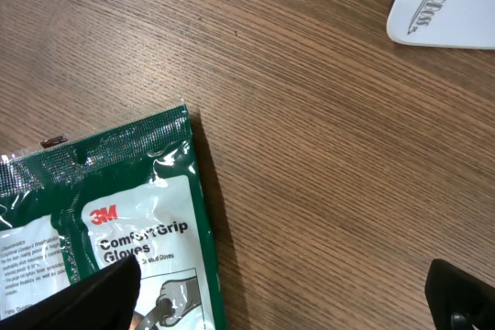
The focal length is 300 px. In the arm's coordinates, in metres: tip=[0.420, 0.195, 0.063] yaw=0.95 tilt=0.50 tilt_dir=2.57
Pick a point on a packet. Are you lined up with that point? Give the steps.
Packet: at (99, 202)
Where the gripper would land: (286, 235)
Offset right in the image ≈ -0.099 m
Offset up in the image ≈ 0.018 m
Image right, in the arm's axes = (cos(yaw), sin(yaw)) = (cos(0.95), sin(0.95)) = (0.582, 0.813)
Image up, in the arm's axes = (-sin(yaw), cos(yaw)) = (-0.813, 0.582)
Move = offset right × image right + offset up × image up = -0.099 × (0.582, 0.813) + 0.018 × (-0.813, 0.582) = (-0.072, -0.070) m
New position = tip + move = (0.420, 0.195) + (-0.072, -0.070) = (0.348, 0.125) m
Length of the move = √((-0.072)² + (-0.070)²) = 0.100 m
Lined up (within 0.02 m)? 0.100 ≥ 0.02, so no
